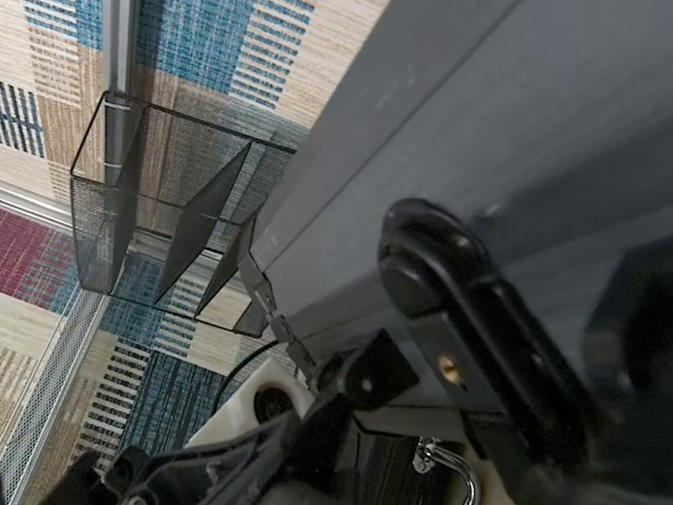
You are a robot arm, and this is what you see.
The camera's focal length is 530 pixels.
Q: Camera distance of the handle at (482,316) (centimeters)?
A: 10.5cm
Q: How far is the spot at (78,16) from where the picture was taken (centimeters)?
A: 54.8cm
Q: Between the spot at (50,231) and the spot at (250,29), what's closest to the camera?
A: The spot at (250,29)
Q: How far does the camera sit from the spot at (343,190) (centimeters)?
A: 13.7cm
